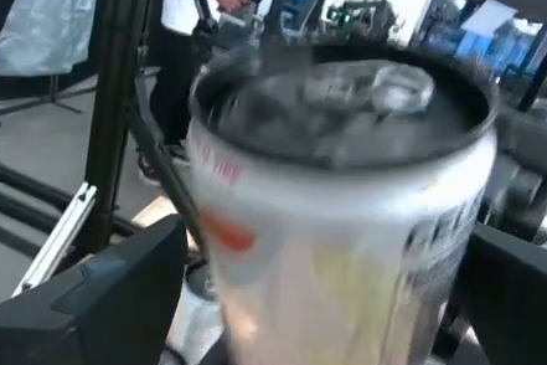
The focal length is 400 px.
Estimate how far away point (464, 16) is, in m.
3.539
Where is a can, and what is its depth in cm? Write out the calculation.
Position in the image: (342, 138)
Edges: (201, 219), (474, 219)
Size in pixels = 474 − 201 = 273 px
Actual size ≈ 4.6 cm
Distance from the camera = focal length × actual size / size in pixels = 400 × 4.6 / 273 = 6.7 cm
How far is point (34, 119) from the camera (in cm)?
258.1
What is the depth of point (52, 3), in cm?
246.9
